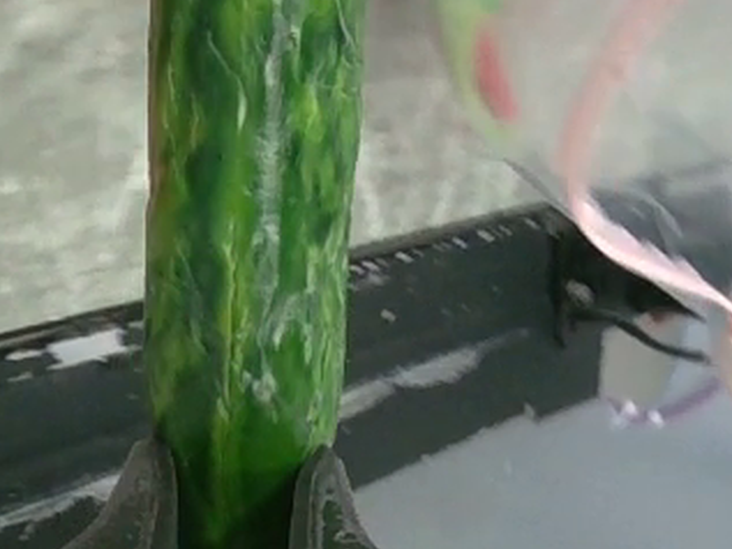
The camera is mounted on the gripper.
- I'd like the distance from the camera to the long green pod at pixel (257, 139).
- about 0.123 meters
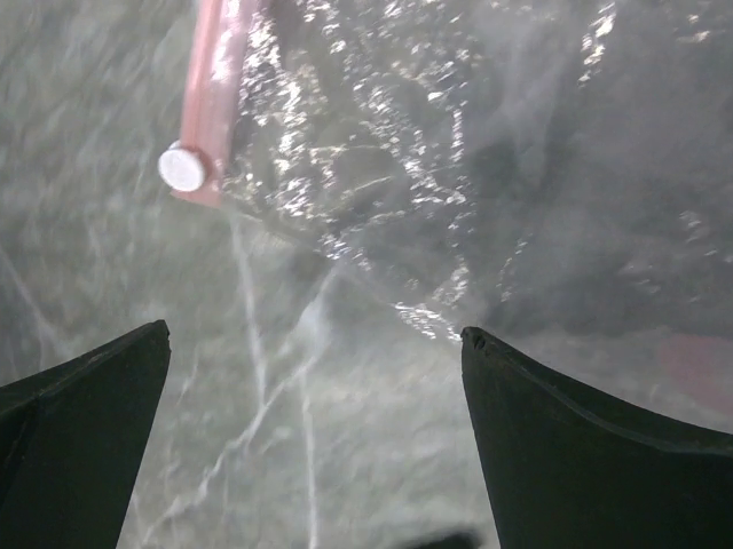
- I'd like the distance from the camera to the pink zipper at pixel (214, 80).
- about 0.163 meters
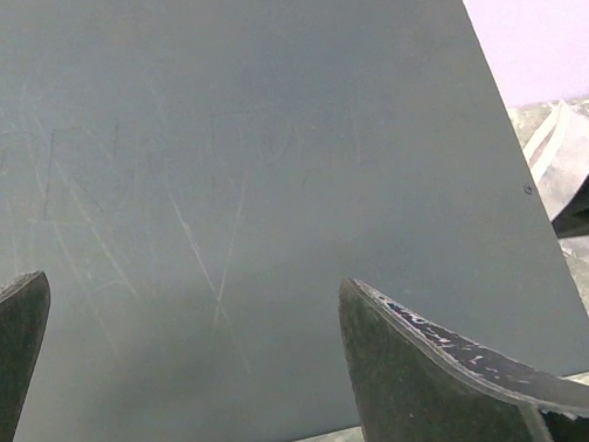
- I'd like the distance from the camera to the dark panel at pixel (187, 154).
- about 0.254 meters
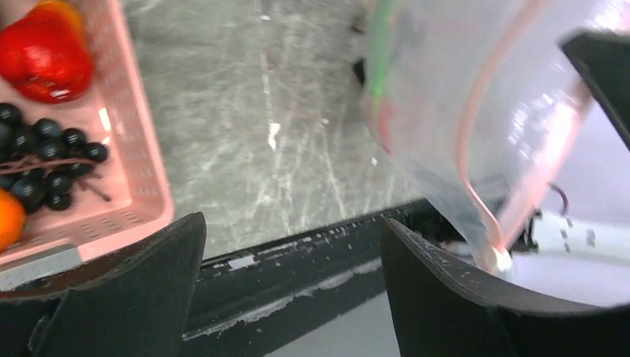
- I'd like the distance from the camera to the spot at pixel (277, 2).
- about 0.416 meters
